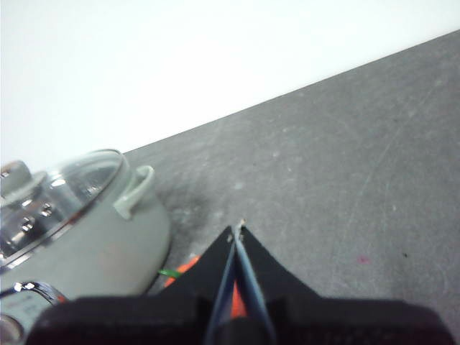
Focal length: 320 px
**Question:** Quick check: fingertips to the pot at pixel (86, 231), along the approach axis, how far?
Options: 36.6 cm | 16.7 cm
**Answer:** 16.7 cm

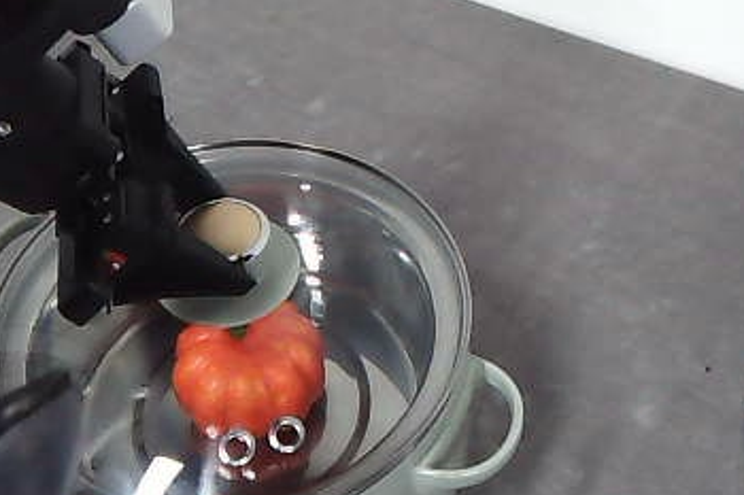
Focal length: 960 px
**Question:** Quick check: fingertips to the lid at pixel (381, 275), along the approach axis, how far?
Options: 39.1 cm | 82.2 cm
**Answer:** 39.1 cm

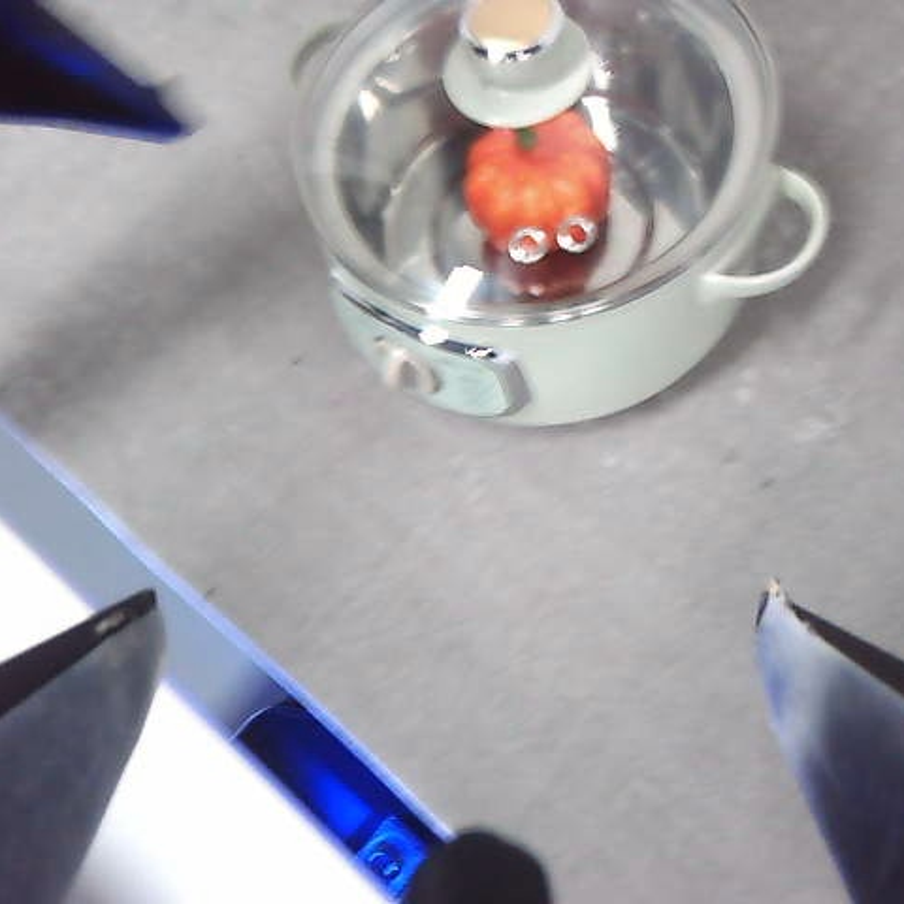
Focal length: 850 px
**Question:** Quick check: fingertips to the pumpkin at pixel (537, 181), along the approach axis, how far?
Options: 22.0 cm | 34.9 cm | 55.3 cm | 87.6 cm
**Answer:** 34.9 cm

